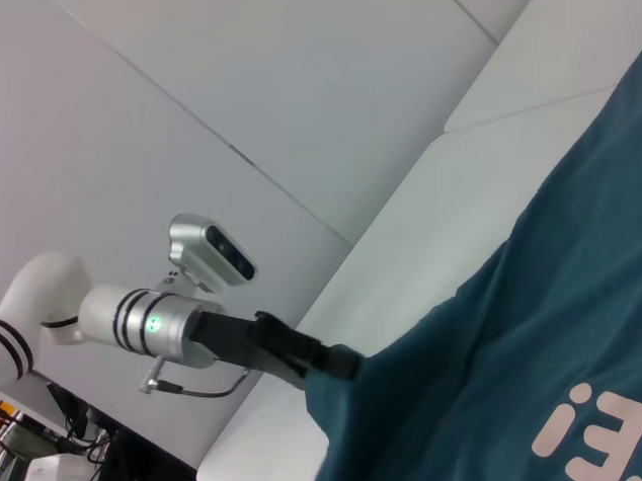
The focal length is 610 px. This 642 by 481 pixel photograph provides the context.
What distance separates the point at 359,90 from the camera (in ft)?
3.111

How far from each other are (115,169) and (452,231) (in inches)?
18.53

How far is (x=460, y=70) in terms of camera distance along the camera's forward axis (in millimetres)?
993

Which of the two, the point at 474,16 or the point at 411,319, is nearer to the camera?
the point at 411,319

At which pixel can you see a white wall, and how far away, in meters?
(251, 88), 0.902 meters

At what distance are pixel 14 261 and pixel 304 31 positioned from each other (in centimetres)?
51.4

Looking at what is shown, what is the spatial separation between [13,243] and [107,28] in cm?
31.2

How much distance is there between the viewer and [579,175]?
51.4cm

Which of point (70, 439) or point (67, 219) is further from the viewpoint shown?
point (70, 439)

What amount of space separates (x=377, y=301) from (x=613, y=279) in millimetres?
336

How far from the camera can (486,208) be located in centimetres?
64.3

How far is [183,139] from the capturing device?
87.9cm

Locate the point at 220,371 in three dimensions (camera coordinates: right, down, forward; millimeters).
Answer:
(-144, 187, 880)

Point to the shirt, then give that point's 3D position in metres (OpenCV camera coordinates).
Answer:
(524, 382), at (0.132, 0.092, 0.401)

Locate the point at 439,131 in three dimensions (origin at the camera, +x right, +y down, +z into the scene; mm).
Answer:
(191, -176, 985)

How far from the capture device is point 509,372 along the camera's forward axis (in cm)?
41.9

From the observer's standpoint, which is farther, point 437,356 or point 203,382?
point 203,382

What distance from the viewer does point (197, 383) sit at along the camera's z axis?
872 millimetres

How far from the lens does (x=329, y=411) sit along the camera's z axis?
489 millimetres
